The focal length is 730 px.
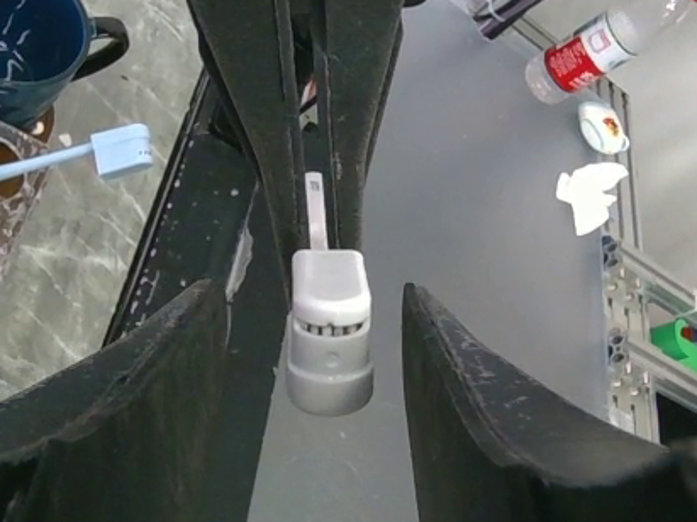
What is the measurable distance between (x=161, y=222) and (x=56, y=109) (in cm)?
10.8

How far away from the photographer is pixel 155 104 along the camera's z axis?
0.559 metres

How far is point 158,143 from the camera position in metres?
0.549

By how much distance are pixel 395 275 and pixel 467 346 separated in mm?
540

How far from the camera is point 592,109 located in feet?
3.039

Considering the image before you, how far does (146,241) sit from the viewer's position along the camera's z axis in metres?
0.516

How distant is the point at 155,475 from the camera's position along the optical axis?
0.304ft

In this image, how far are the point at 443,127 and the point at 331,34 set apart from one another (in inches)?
25.44

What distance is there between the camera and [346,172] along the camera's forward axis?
0.483 ft

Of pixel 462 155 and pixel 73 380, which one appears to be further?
pixel 462 155

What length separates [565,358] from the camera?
2.468 ft

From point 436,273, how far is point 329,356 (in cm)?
56.2

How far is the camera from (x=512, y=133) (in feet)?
2.751

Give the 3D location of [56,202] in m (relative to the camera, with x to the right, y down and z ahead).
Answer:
(-0.195, -0.040, 0.486)

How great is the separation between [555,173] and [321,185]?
761 millimetres

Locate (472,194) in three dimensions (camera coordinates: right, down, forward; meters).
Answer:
(0.127, -0.070, 0.752)

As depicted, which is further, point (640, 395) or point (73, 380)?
point (640, 395)

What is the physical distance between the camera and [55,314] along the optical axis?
46.1 cm

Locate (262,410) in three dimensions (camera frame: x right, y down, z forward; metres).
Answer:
(-0.061, 0.104, 0.521)

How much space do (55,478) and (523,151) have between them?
82.1 centimetres

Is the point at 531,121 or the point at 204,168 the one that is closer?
the point at 204,168

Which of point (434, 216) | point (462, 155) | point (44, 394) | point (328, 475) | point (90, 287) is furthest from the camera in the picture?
point (462, 155)

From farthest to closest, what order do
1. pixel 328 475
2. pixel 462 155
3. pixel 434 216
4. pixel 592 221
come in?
1. pixel 592 221
2. pixel 462 155
3. pixel 434 216
4. pixel 328 475
